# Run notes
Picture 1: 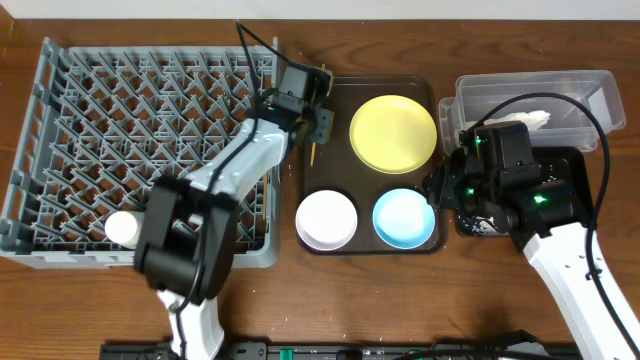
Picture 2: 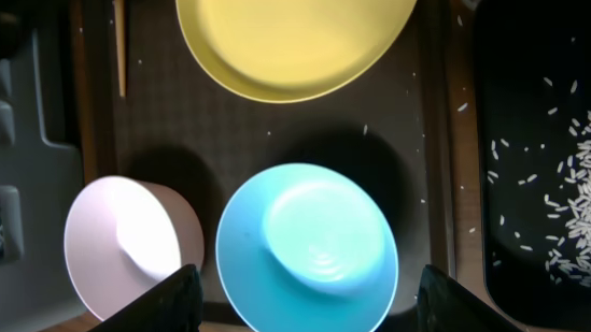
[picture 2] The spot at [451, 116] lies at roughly 8.8 in from the camera.
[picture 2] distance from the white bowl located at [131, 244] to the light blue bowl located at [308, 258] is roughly 6.7 in
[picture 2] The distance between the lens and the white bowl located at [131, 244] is 12.7 in.
